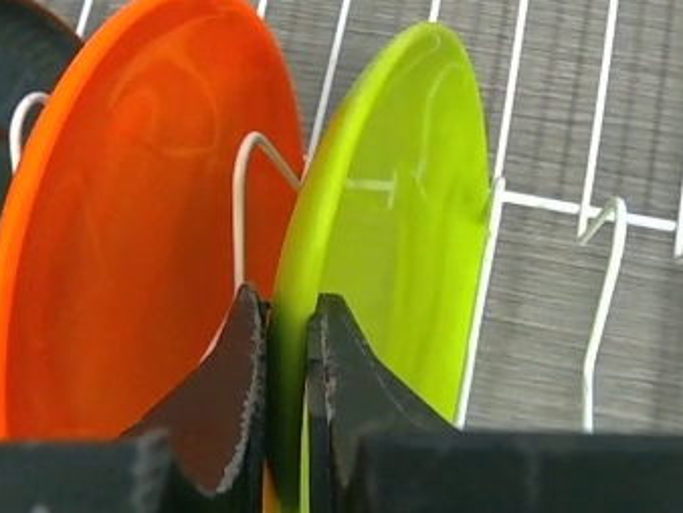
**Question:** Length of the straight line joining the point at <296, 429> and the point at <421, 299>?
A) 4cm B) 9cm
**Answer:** B)

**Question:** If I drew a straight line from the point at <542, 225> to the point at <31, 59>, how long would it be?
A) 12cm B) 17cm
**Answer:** B)

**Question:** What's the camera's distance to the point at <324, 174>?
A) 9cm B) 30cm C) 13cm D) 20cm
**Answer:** C)

